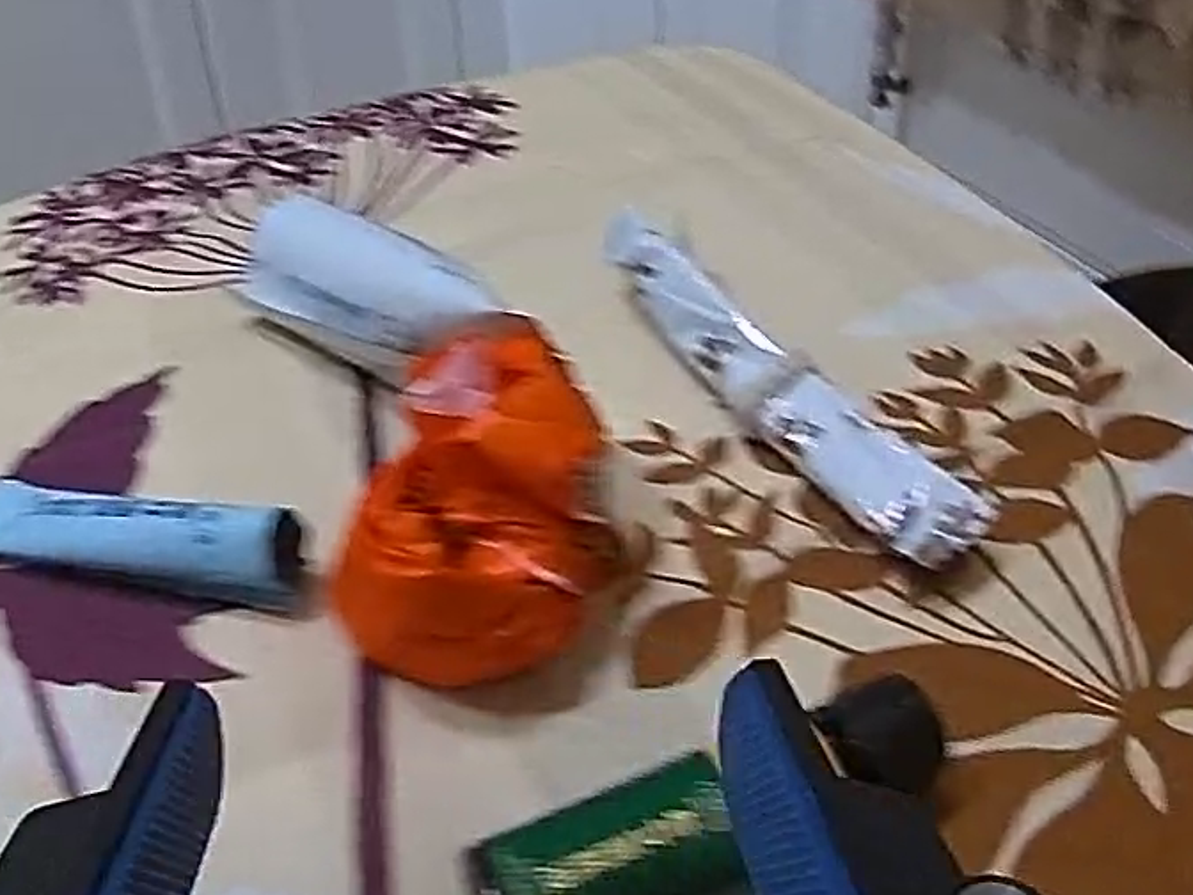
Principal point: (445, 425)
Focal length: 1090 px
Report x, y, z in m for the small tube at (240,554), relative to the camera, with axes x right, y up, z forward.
(-0.040, -0.022, 0.189)
